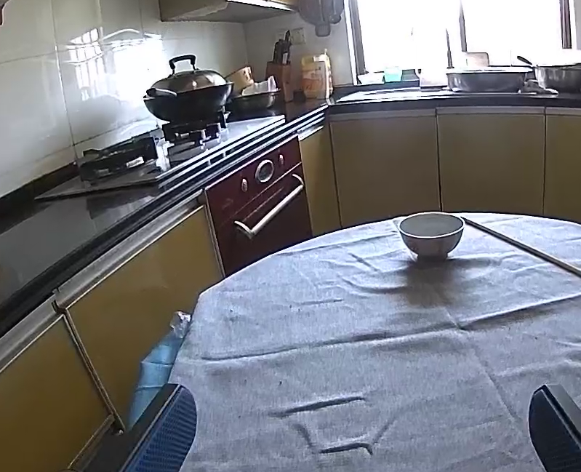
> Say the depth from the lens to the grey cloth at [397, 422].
42.3 centimetres
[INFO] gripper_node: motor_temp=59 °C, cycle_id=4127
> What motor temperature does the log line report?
The log line reports a motor temperature of 59 °C.
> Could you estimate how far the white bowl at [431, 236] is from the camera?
70.0 centimetres
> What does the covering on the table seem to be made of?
It seems to be made of woven fabric.
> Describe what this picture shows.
It shows a kitchen with a cloth-covered round table holding a small bowl and a long thin stick, with a gas stove, dark counters and yellowish cabinets behind it.
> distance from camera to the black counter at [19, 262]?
60.0 centimetres
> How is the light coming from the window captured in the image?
The window is very bright and overexposed, so little can be seen through it.
